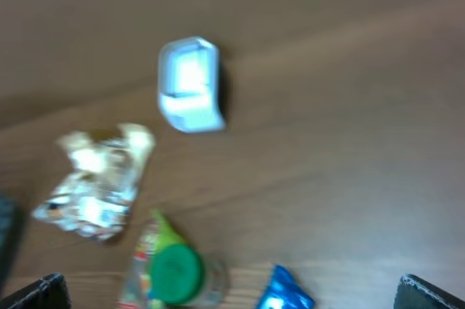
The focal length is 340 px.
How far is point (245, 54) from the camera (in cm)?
59.6
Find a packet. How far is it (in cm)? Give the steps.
Location: (86, 206)
Opposite edges: (74, 231), (108, 135)
Size in pixels = √((108 - 74)² + (231 - 135)²) = 102 px
Real size ≈ 17.5 cm
Distance from the camera = focal length · real size / size in pixels = 340 · 17.5 / 102 = 58.3 cm
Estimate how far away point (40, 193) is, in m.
0.678
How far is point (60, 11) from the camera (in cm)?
55.4
